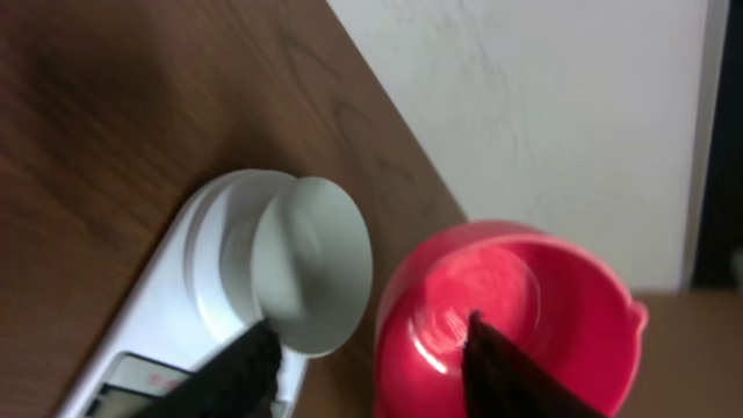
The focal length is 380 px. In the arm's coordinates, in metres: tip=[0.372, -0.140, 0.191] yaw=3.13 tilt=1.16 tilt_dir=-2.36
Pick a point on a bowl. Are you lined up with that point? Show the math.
Bowl: at (310, 273)
Going straight down, the gripper lands at: (46, 320)
Gap right in the picture ~ 0.157 m
Gap up in the picture ~ 0.036 m
Picture right, in the arm's axes = (cos(yaw), sin(yaw)) = (cos(3.13), sin(3.13)) = (-1.000, 0.012)
Picture up, in the arm's axes = (-sin(yaw), cos(yaw)) = (-0.012, -1.000)
Move = gap right * picture right + gap up * picture up = 0.157 * (-1.000, 0.012) + 0.036 * (-0.012, -1.000) = (-0.157, -0.034) m
Goal = tip + move = (0.372, -0.140) + (-0.157, -0.034) = (0.215, -0.174) m
Length of the move = sqrt((-0.157)**2 + (-0.034)**2) = 0.161 m
Lined up (within 0.02 m)? 0.161 >= 0.02, so no
